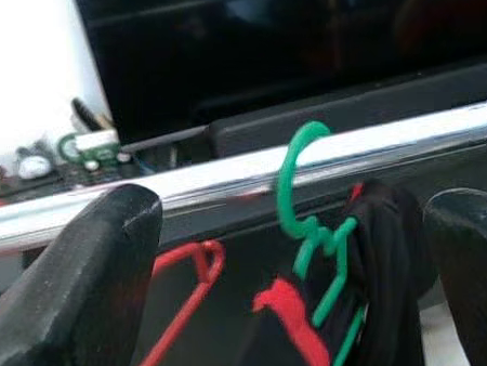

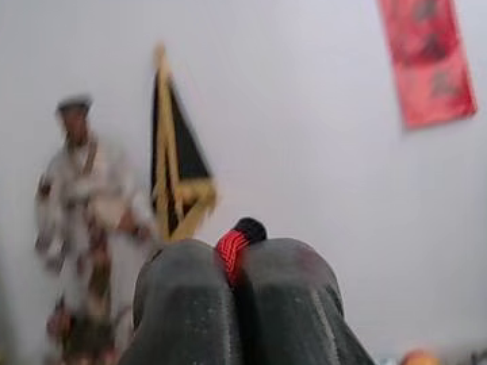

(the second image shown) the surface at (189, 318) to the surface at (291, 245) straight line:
29 mm
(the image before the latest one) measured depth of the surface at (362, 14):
825 mm
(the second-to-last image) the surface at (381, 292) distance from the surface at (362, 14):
683 mm
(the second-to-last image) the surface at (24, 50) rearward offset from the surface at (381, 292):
563 mm
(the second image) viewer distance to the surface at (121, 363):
68 mm
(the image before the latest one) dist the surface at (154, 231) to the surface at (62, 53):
879 mm
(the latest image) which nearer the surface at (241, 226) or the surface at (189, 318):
the surface at (189, 318)
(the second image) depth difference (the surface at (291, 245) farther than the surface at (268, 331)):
24 mm
